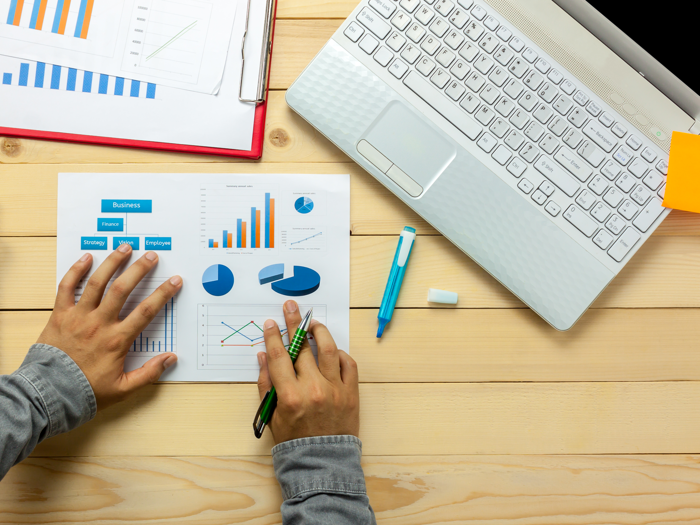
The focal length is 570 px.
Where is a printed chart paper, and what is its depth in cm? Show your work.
Pixel: (216, 256)
Endpoints: (58, 229), (346, 281)
Size in pixels = sqrt((346 - 58)^2 + (281 - 229)^2) = 293 px
Actual size ≈ 29.8 cm
Depth = focal length * actual size / size in pixels = 570 * 29.8 / 293 = 58.0 cm
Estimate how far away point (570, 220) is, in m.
0.529
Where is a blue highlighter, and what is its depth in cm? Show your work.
Pixel: (396, 277)
Endpoints: (378, 337), (410, 226)
Size in pixels = sqrt((410 - 378)^2 + (337 - 226)^2) = 116 px
Actual size ≈ 11.6 cm
Depth = focal length * actual size / size in pixels = 570 * 11.6 / 116 = 57.0 cm
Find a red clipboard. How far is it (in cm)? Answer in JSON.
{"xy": [107, 140], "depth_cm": 57.2}
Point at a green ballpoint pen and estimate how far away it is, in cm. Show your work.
Pixel: (271, 394)
Endpoints: (255, 434), (311, 309)
Size in pixels = sqrt((311 - 255)^2 + (434 - 309)^2) = 137 px
Actual size ≈ 13.3 cm
Depth = focal length * actual size / size in pixels = 570 * 13.3 / 137 = 55.3 cm
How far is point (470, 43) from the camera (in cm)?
53.2
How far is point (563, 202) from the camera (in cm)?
53.0
